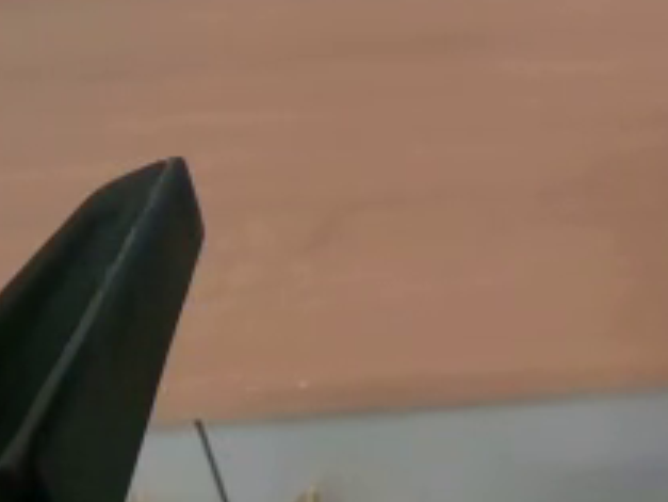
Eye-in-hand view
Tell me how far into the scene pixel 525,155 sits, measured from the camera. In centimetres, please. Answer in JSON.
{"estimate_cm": 51.6}
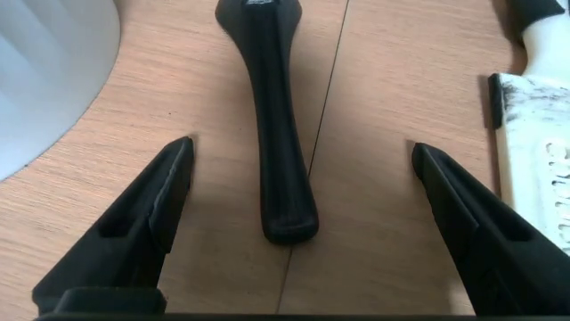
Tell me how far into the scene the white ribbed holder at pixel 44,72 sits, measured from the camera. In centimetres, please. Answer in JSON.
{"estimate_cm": 13.5}
